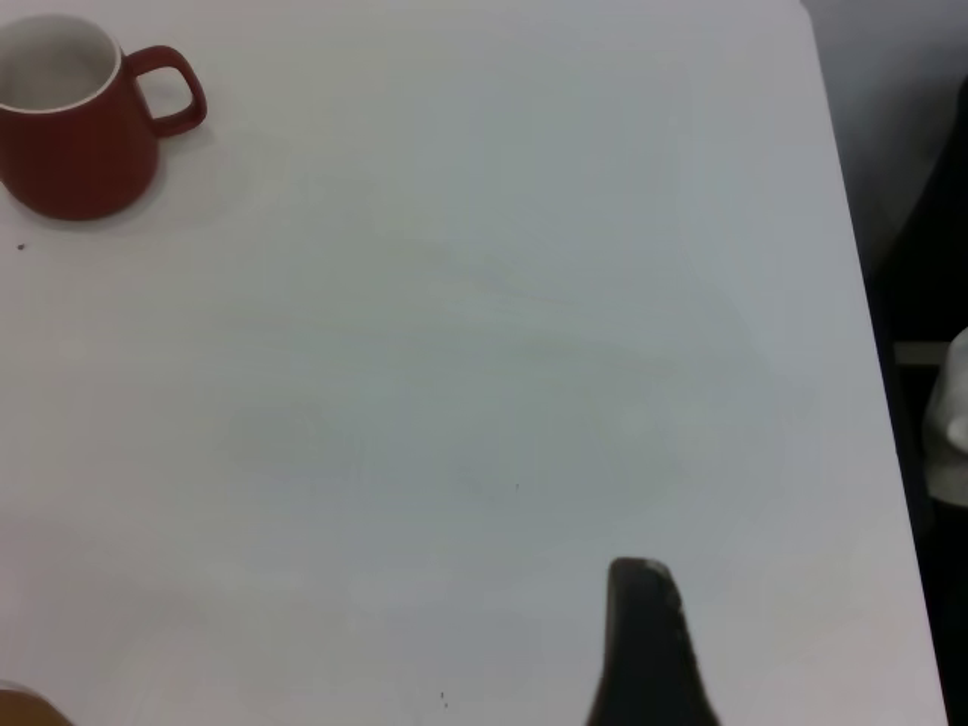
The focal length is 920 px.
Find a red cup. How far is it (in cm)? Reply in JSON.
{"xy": [77, 117], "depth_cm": 48.2}
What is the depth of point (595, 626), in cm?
46.1
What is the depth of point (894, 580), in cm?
48.5
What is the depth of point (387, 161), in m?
0.597
